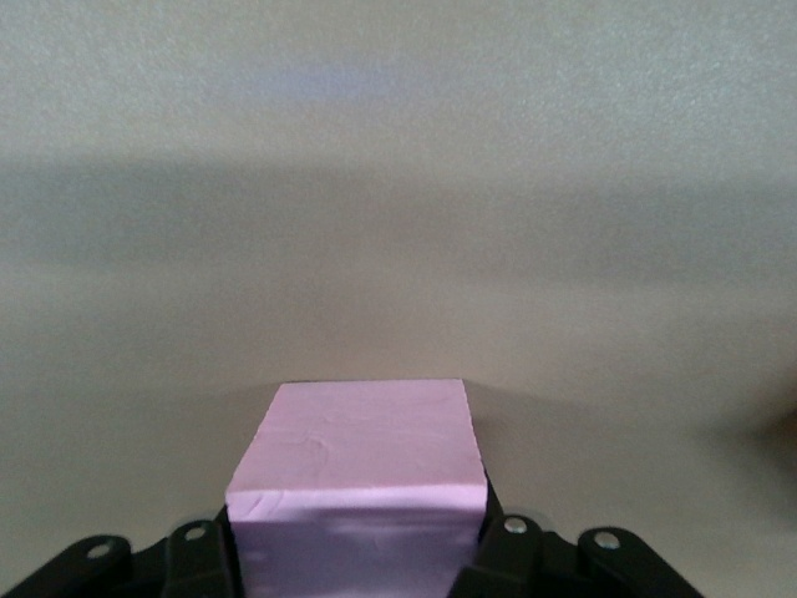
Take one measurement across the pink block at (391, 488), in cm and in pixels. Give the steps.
Real size ≈ 6.1 cm
Endpoints: (228, 488), (486, 488)
Size in the image = 486 − 228 = 258 px
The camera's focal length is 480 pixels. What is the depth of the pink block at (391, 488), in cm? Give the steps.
Distance = focal length × real size ÷ size in the image = 480 × 6.1 ÷ 258 = 11.3 cm
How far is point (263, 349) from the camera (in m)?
0.166
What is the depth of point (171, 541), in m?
0.110
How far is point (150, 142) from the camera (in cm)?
14.4
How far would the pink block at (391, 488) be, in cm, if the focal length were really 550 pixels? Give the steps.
Distance = focal length × real size ÷ size in the image = 550 × 6.1 ÷ 258 = 13.0 cm
